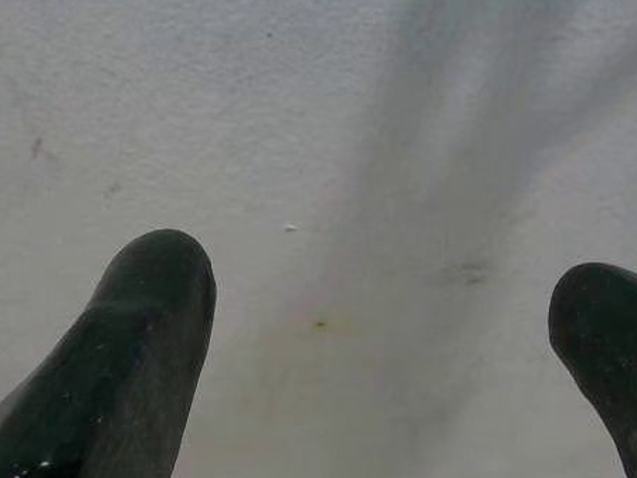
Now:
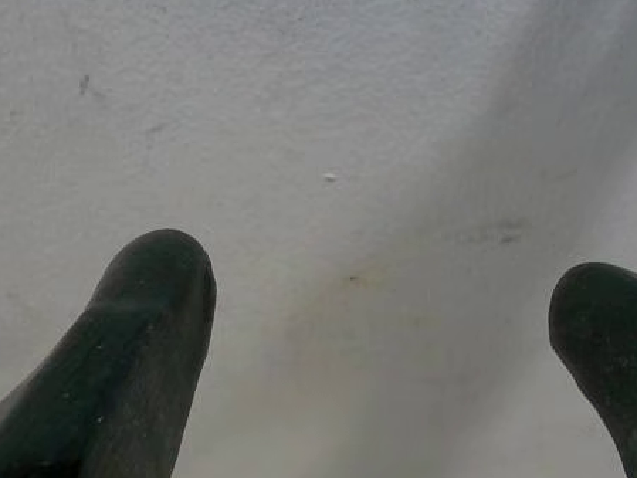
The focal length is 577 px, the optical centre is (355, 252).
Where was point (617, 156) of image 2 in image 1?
[574, 196]
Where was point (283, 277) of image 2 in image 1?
[250, 326]
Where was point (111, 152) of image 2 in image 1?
[68, 212]
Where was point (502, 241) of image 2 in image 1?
[467, 282]
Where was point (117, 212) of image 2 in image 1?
[78, 270]
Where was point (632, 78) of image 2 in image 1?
[581, 122]
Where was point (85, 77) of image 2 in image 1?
[37, 141]
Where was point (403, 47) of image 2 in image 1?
[354, 101]
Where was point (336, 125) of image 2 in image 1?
[293, 178]
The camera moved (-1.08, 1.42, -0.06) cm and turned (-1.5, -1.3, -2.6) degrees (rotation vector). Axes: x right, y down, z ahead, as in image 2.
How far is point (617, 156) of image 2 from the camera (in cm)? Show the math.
Same point in image 1: (574, 196)
Lens distortion: small
With the camera's turn undone = (574, 196) rotated by (1.5, 1.3, 2.6) degrees = (592, 191)
Disparity in y = 191 - 156 = 35 px
Pixels from centre = 191 - 252 = -61 px
Depth = (focal length * move down - pixels from centre * move ahead) / disparity = (577 * 1.42 - (-61) * (-0.06)) / 35 = (819.34 - 3.66) / 35 = 815.68 / 35 = 23.3 cm
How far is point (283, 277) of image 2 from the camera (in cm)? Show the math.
Same point in image 1: (250, 326)
Lens distortion: small
With the camera's turn undone = (250, 326) rotated by (1.5, 1.3, 2.6) degrees = (261, 306)
Disparity in y = 306 - 277 = 29 px
Pixels from centre = 306 - 252 = 54 px
Depth = (focal length * move down - pixels from centre * move ahead) / disparity = (577 * 1.42 - 54 * (-0.06)) / 29 = (819.34 - (-3.24)) / 29 = 822.58 / 29 = 28.4 cm
